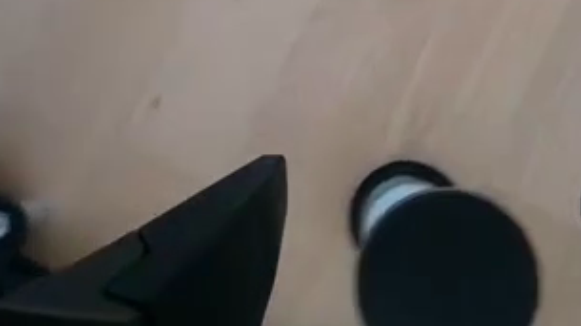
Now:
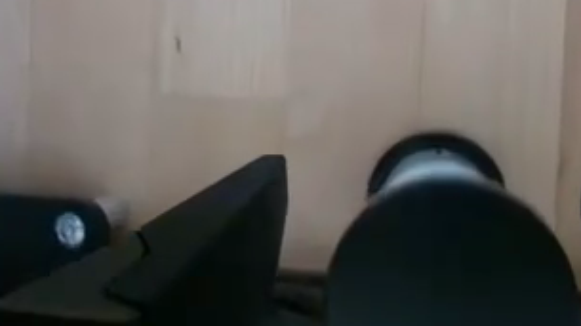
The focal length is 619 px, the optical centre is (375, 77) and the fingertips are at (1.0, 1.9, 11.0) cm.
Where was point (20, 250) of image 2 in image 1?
out of view
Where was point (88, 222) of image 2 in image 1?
[14, 222]
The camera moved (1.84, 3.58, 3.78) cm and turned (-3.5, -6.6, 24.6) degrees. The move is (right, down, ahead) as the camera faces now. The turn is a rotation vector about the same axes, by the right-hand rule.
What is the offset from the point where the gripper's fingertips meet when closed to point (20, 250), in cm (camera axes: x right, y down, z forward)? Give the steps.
Same point in image 1: out of view, so can't triangulate
Estimated depth ≈ 19.8 cm
Right of the camera ≈ -11.5 cm
Down from the camera ≈ 5.6 cm
Offset = (right, down, depth) - fingertips = (-11.5, 5.6, 19.8) - (1.0, 1.9, 11.0) = (-12.5, 3.7, 8.8) cm
If I closed now, would that point be between the fingertips? no
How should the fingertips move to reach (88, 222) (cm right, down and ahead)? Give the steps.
Same point in image 1: (14, 222)
Lens distortion: small
Corrected for the turn = (14, 222) rotated by (3.5, 6.6, -24.6) degrees = (184, 290)
Parallax in x = 184 - 88 = 96 px
Pixels from centre = 184 - 375 = -191 px
Depth = (focal length × move right - pixels from centre × move ahead) / parallax = (619 × 1.84 - (-191) × 3.78) / 96 = (1138.96 - (-721.98)) / 96 = 1860.94 / 96 = 19.4 cm
Right of the camera = (x - centre x) × depth / focal length = (88 - 375) × 19.4 / 619 = -9.0 cm
Down from the camera = (y - centre y) × depth / focal length = (222 - 77) × 19.4 / 619 = 4.5 cm
Offset = (right, down, depth) - fingertips = (-9.0, 4.5, 19.4) - (1.0, 1.9, 11.0) = (-10.0, 2.6, 8.4) cm
If I closed now, would that point be between the fingertips? no
